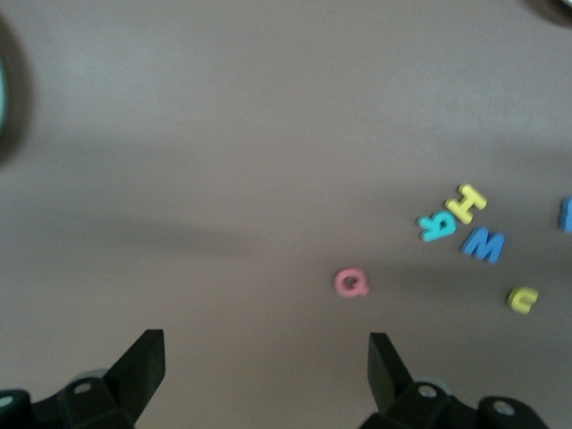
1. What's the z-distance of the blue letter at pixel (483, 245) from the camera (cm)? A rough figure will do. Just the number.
37
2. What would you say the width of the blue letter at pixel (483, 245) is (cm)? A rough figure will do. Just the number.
4
